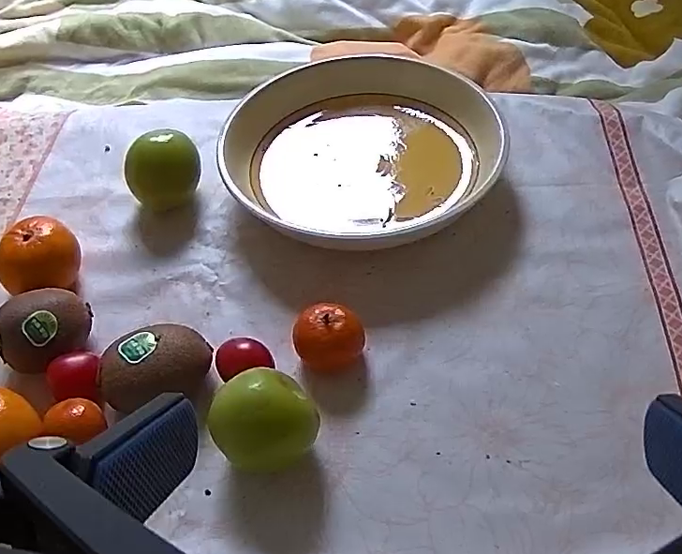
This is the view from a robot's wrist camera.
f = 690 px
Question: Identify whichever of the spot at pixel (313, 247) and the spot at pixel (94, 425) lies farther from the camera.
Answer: spot at pixel (313, 247)

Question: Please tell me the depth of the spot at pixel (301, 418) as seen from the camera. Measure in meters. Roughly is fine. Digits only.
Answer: 0.34

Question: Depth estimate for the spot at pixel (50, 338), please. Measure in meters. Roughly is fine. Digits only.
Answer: 0.39

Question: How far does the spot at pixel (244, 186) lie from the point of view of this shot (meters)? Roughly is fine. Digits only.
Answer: 0.48

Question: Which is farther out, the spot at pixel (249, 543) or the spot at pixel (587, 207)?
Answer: spot at pixel (587, 207)

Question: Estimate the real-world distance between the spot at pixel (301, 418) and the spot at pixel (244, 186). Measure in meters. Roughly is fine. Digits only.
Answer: 0.20

